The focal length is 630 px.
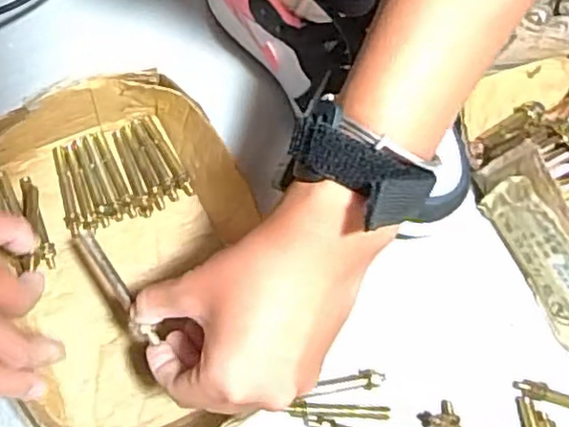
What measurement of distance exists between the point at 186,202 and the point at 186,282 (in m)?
0.139

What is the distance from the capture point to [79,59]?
48.1 centimetres

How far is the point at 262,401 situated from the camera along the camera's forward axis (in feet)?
0.989

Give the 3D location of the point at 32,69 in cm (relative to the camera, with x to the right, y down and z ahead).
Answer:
(-19.8, -11.4, 46.5)

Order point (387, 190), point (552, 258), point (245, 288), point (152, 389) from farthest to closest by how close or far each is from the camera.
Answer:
1. point (552, 258)
2. point (152, 389)
3. point (245, 288)
4. point (387, 190)

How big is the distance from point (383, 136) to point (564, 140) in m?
0.251

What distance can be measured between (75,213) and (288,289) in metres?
0.197

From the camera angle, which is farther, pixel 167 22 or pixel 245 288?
pixel 167 22

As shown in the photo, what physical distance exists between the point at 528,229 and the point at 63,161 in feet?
1.019

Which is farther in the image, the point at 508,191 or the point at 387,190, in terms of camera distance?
the point at 508,191

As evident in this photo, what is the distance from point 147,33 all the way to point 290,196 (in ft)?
0.861

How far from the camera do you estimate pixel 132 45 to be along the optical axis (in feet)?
1.611

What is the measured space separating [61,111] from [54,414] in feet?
0.642

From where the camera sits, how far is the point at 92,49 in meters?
0.484

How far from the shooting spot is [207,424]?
1.274 ft

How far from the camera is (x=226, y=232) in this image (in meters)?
0.427

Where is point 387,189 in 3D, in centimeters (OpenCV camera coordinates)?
(3.7, -1.1, 26.9)

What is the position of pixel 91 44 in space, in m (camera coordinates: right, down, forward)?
(-0.155, -0.137, 0.484)

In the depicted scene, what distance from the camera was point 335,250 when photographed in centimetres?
29.5

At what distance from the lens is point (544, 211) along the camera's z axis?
44.9 cm

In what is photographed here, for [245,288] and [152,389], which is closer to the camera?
[245,288]

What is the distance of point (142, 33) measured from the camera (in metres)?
0.494

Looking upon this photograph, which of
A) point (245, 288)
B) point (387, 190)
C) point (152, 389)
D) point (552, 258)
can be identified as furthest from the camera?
point (552, 258)
